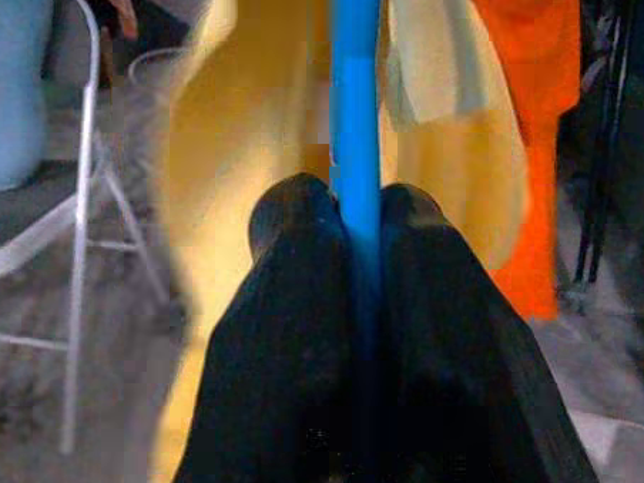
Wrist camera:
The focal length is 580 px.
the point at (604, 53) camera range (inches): 42.3
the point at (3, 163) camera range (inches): 35.4
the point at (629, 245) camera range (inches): 46.2
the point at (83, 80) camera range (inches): 35.1
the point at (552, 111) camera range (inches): 30.4
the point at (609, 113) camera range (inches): 41.9
